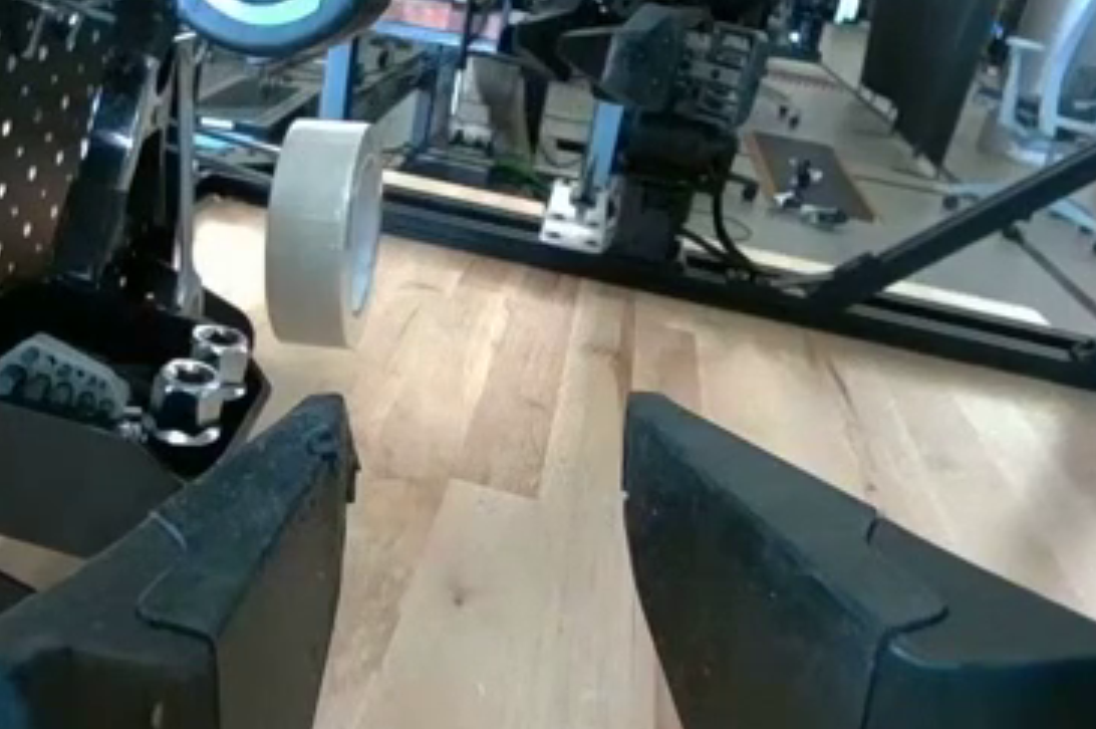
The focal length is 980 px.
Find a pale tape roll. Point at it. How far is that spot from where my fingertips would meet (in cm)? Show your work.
Where the fingertips would meet: pixel (497, 441), depth ≈ 11.0 cm
Pale tape roll: pixel (323, 206), depth ≈ 44.5 cm
Ahead = object depth − fingertip depth = 44.5 − 11.0 = 33.5 cm
Right of the fingertips ≈ -4.8 cm
Down from the fingertips ≈ -4.9 cm
Straight-line distance = √(ahead² + right² + down²) = √(33.5² + (-4.8)² + (-4.9)²) = 34.2 cm
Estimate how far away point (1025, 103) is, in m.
4.380
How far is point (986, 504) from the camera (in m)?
0.539
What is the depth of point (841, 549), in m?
0.070
